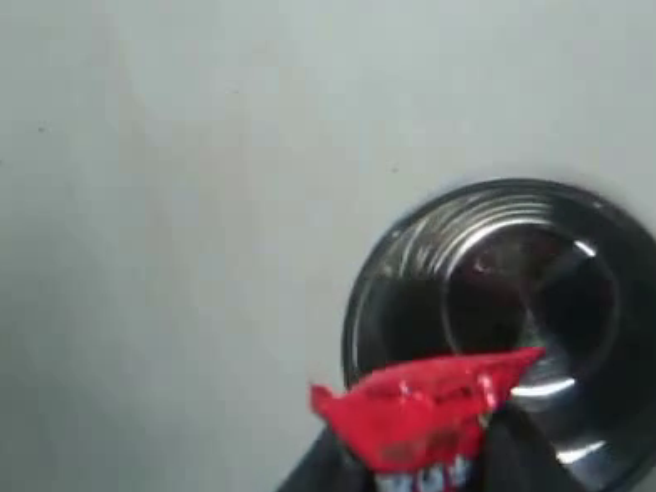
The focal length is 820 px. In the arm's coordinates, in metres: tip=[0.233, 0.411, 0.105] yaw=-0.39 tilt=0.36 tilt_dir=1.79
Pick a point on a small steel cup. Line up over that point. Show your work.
Small steel cup: pixel (573, 299)
Going straight down, the gripper lands at: (433, 464)
Gap right in the image ≈ 0.017 m
Gap up in the image ≈ 0.012 m
Image right, in the arm's axes = (cos(yaw), sin(yaw)) = (cos(-0.39), sin(-0.39)) = (0.925, -0.380)
Image up, in the arm's axes = (-sin(yaw), cos(yaw)) = (0.380, 0.925)
Move = gap right · image right + gap up · image up = 0.017 · (0.925, -0.380) + 0.012 · (0.380, 0.925) = (0.020, 0.005) m
New position = tip + move = (0.233, 0.411) + (0.020, 0.005) = (0.253, 0.416) m
Distance to move = √(0.020² + 0.005²) = 0.021 m
Lined up before moving (within 0.02 m)? 0.021 ≥ 0.02, so no
